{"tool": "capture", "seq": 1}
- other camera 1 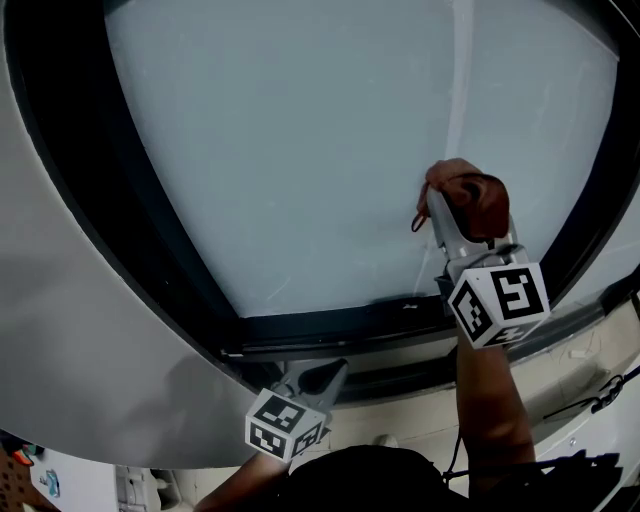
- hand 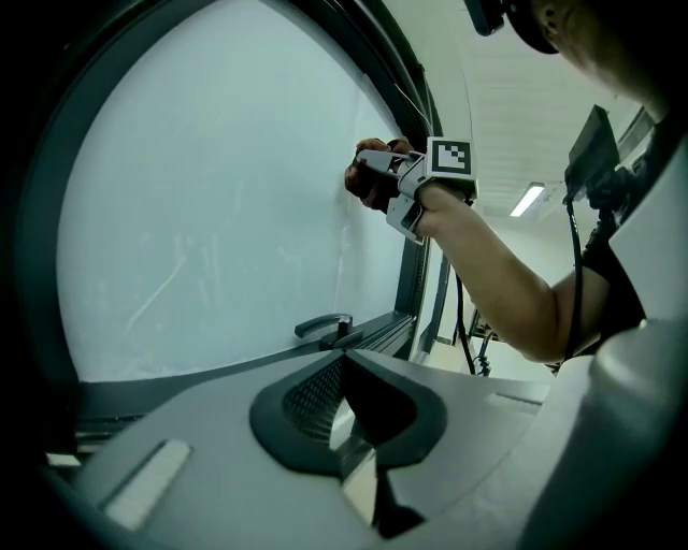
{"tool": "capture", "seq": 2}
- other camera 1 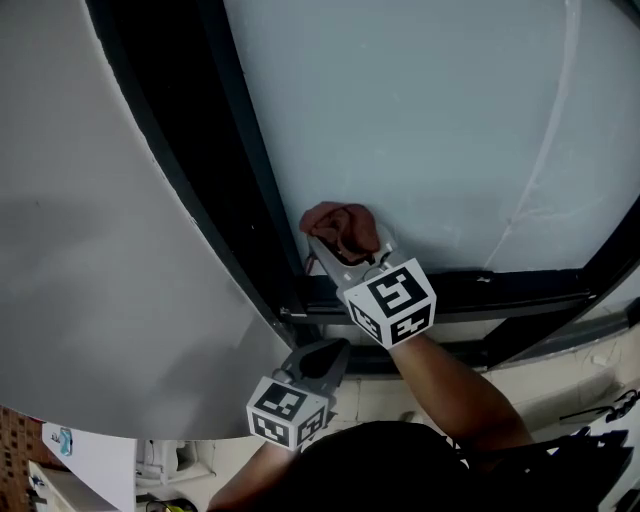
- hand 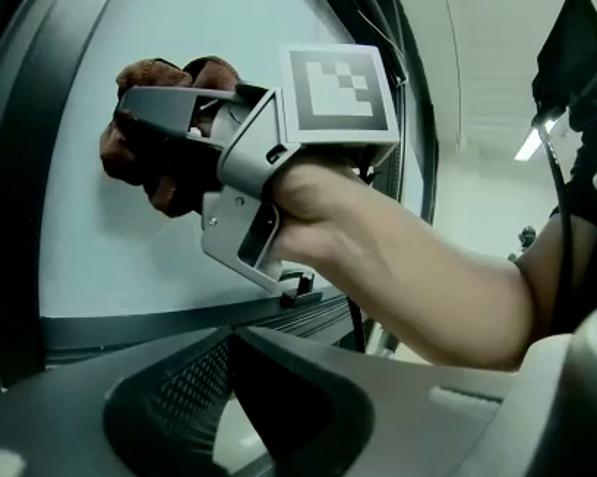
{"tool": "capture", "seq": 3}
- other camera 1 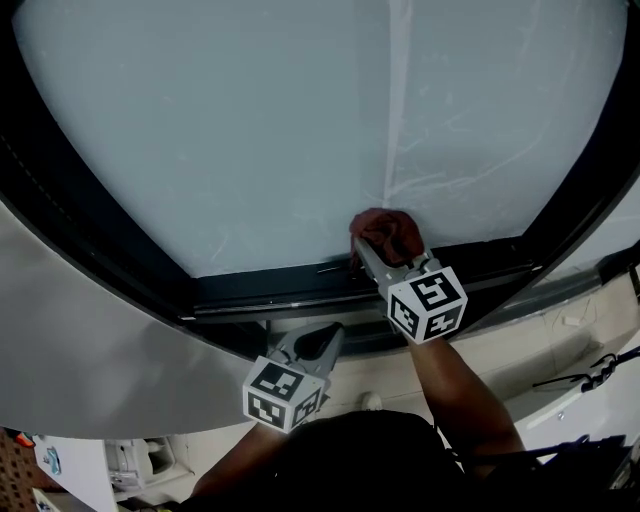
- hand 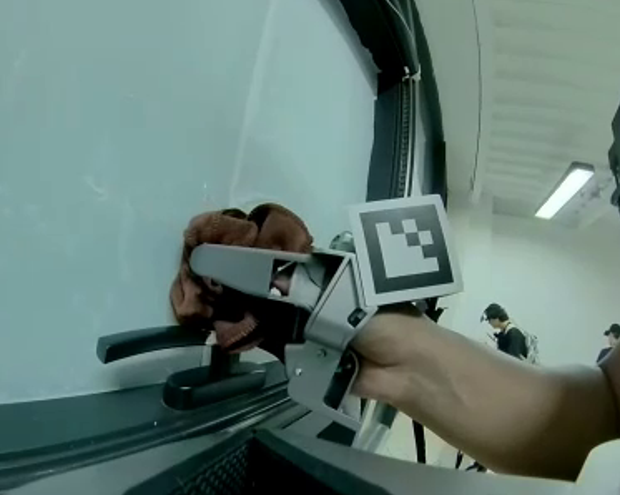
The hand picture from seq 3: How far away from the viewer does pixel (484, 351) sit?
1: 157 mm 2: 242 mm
1: 157 mm
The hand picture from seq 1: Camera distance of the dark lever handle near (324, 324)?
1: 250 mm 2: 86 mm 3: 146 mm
1: 250 mm
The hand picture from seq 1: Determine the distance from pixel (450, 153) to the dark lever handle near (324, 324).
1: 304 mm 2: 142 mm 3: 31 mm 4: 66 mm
1: 304 mm
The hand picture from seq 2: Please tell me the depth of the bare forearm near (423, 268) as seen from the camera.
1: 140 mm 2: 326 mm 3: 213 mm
1: 140 mm
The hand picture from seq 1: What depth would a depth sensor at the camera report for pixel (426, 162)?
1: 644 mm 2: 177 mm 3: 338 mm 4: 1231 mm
2: 177 mm
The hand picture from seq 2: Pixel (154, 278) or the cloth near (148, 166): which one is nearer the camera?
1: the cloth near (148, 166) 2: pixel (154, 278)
1: the cloth near (148, 166)
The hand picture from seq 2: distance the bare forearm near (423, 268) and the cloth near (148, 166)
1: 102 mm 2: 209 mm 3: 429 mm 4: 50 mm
2: 209 mm
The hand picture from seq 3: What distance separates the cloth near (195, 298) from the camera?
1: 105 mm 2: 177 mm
2: 177 mm
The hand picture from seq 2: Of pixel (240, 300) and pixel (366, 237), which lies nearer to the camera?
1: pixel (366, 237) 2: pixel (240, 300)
1: pixel (366, 237)
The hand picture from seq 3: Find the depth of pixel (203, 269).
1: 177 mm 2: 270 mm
1: 177 mm
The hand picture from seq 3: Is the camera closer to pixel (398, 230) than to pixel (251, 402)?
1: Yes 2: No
1: Yes
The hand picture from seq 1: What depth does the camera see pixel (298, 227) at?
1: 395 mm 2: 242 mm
2: 242 mm
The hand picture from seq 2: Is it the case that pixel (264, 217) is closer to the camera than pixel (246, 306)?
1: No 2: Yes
2: Yes
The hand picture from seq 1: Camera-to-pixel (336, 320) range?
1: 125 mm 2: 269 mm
2: 269 mm
